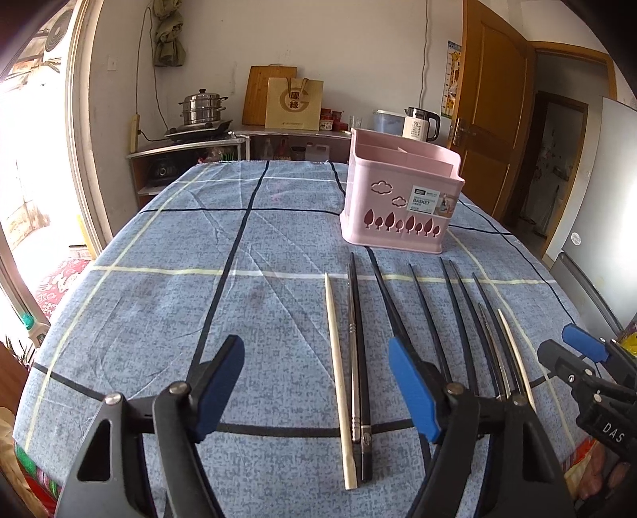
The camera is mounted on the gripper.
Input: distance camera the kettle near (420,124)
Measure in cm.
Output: 105.8 centimetres
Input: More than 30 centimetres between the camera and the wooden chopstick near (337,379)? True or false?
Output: False
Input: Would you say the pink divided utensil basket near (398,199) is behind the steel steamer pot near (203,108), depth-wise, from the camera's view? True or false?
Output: False
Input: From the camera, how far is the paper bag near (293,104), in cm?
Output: 112.8 centimetres
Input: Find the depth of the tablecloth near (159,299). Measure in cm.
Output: 20.5 centimetres
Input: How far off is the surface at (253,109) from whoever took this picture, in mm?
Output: 1290 millimetres
